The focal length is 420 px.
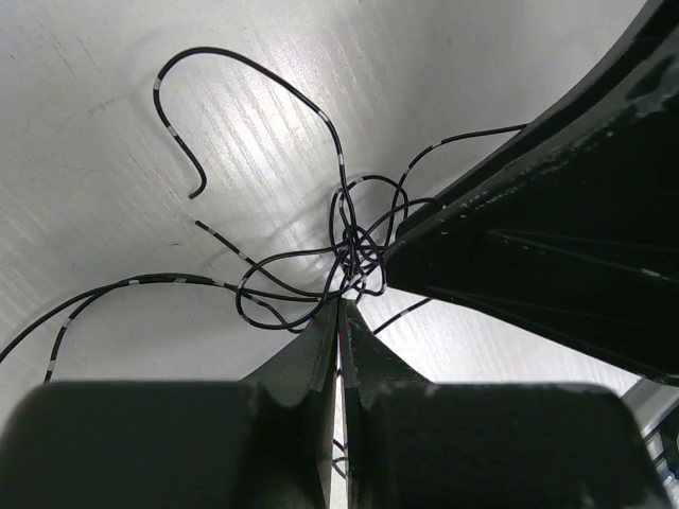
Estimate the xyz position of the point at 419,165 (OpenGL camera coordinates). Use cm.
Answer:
(2.9, 3.6, -15.8)

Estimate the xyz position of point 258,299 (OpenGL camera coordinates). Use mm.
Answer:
(-29, -14, -147)

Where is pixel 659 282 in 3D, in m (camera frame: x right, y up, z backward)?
(0.067, -0.005, -0.086)

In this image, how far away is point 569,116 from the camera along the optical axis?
115 millimetres

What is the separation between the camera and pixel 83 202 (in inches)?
4.67

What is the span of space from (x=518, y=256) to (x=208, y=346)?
10.4 centimetres

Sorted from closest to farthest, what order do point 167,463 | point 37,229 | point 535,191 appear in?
1. point 167,463
2. point 535,191
3. point 37,229

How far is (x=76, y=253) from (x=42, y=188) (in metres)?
0.020

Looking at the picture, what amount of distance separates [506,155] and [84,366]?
5.77 inches

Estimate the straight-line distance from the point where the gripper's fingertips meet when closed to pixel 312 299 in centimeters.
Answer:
1.1

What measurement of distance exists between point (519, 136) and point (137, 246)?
121mm

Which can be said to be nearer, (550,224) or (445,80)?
(550,224)

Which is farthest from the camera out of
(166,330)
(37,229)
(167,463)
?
(166,330)

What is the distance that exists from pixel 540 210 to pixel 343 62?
84 mm

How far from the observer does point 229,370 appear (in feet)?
0.489

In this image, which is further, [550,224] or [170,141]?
[170,141]

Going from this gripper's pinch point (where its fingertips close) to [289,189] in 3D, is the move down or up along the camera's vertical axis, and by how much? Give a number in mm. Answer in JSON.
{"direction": "up", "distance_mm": 41}

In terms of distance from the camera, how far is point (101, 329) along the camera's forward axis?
0.129 m

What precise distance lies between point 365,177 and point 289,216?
0.031m

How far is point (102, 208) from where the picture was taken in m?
0.121

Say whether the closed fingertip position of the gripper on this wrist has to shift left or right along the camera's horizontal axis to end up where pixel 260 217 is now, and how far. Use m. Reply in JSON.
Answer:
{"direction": "left", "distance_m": 0.026}

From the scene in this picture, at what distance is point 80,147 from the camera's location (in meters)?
0.115

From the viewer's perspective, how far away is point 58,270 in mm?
121

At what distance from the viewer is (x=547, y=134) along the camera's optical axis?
0.389 feet

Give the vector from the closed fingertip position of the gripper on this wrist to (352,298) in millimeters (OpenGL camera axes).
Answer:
(6, 3, -11)

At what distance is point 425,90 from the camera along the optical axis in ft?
0.496

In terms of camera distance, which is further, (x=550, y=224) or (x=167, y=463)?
(x=550, y=224)
